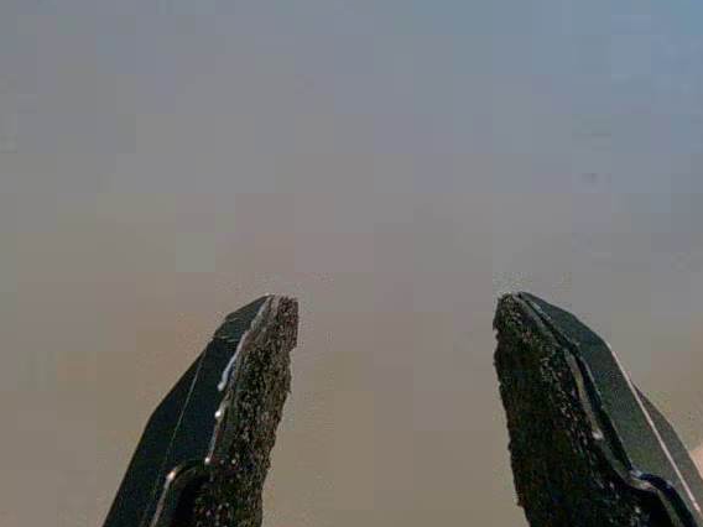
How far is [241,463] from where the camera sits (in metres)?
0.079

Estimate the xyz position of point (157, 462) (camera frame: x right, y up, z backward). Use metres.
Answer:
(-0.026, -0.027, -0.067)

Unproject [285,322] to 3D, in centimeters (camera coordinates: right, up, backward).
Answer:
(-1.4, -1.2, -10.7)

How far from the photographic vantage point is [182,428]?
2.79 inches

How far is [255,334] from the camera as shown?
89mm

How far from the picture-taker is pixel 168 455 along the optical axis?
0.222 feet

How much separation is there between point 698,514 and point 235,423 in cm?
6.1

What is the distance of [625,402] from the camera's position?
73 millimetres

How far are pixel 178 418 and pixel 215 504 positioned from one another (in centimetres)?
1.3

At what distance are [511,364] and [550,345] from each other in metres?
0.018

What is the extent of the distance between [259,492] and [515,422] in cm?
5.0

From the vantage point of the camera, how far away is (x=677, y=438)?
0.071 metres

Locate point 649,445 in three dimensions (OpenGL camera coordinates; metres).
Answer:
(0.039, -0.024, -0.068)

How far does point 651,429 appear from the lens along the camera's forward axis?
0.230 feet

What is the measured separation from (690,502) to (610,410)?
13 mm

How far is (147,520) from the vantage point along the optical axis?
0.061 m

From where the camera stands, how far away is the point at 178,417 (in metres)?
0.073
